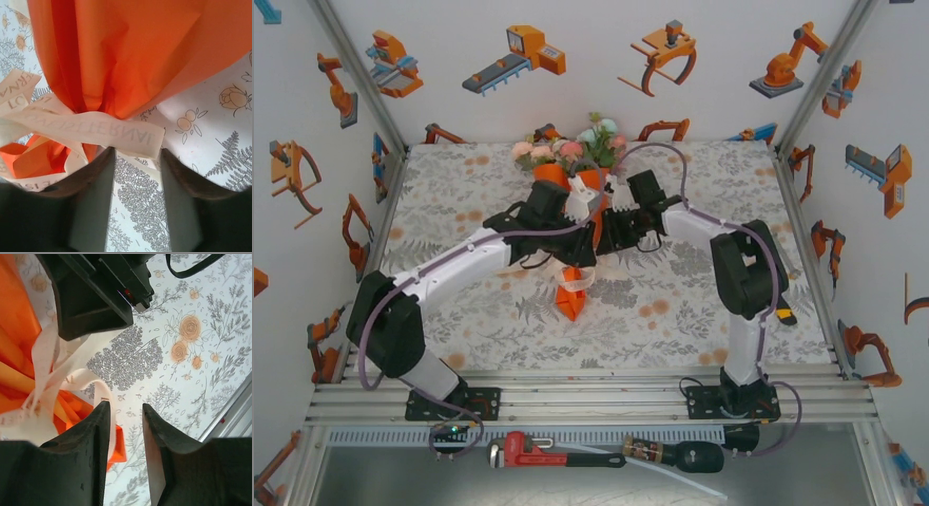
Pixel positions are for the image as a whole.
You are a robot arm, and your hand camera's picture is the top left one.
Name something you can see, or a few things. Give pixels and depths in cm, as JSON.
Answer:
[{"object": "orange paper", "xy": [143, 47], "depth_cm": 9.6}]

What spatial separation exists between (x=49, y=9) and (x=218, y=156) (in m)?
0.158

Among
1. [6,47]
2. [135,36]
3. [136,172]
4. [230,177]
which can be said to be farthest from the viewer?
[6,47]

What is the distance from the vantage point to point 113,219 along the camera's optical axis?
0.268 meters

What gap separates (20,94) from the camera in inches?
6.93

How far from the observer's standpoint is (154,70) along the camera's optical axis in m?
0.098

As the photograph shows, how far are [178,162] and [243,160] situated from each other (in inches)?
2.94

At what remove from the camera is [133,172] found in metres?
0.225

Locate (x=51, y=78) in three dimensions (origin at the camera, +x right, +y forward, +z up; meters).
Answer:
(-0.059, 0.169, 0.038)

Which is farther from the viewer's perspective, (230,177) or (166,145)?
(166,145)

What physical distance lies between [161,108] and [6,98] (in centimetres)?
12.8

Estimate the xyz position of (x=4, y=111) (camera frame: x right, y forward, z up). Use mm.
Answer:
(-93, 164, 11)

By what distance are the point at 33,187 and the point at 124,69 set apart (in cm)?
14.6

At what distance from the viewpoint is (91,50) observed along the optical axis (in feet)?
0.359

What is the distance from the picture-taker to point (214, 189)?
2.88 inches

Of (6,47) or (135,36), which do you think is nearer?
(135,36)

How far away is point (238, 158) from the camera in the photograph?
0.503ft

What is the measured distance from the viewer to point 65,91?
0.573 feet
